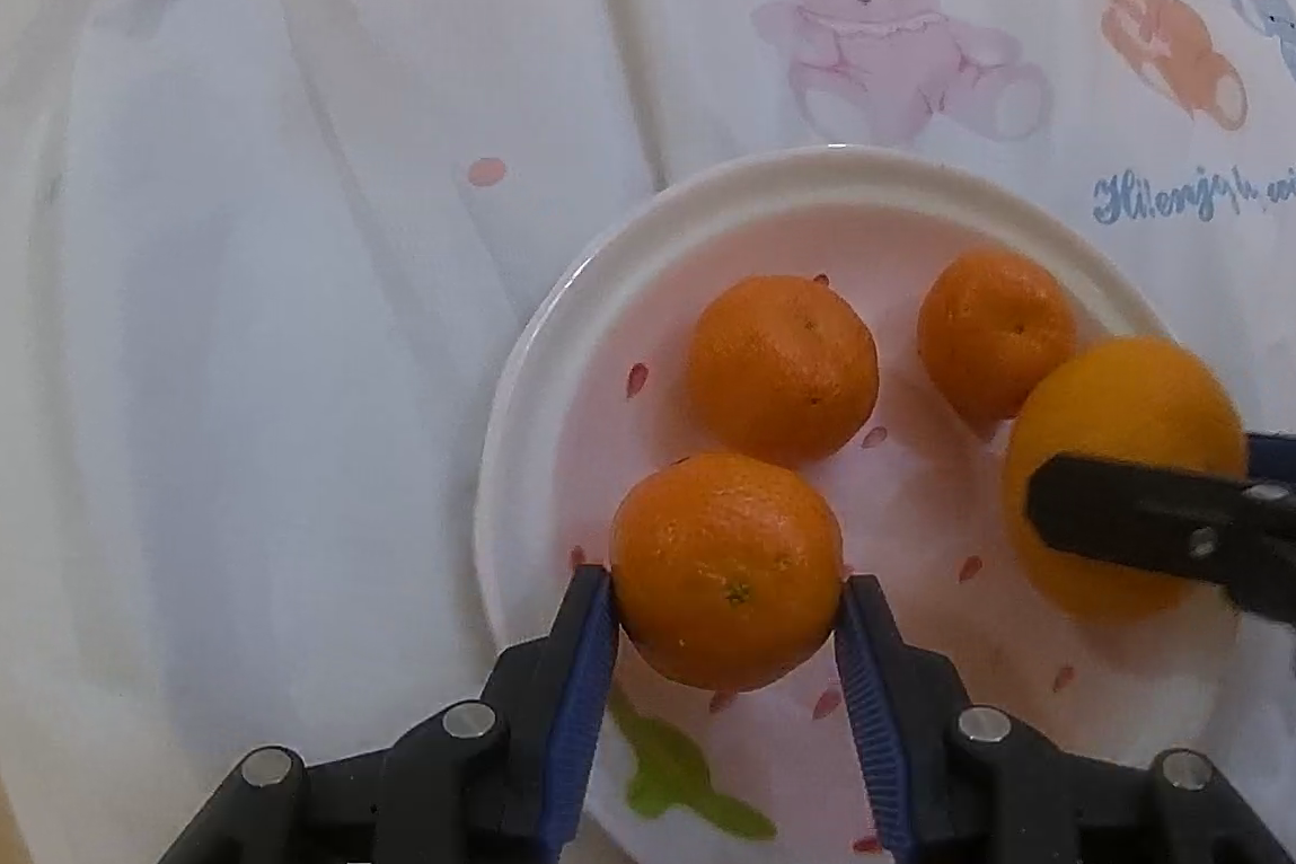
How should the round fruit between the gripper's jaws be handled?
Gently, without squeezing too hard
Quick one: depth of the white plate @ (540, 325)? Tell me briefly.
It's 150 millimetres away.
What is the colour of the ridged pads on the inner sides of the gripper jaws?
Blue
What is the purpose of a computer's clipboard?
It temporarily stores copied or cut data so that it can be pasted elsewhere.
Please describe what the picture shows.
A black gripper holds an orange citrus fruit above a plate with other citrus fruits, while another black tool reaches in from the right, all over a white cloth printed with toy animals.
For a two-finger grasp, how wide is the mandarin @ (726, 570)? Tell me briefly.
Best guess: 39 millimetres.
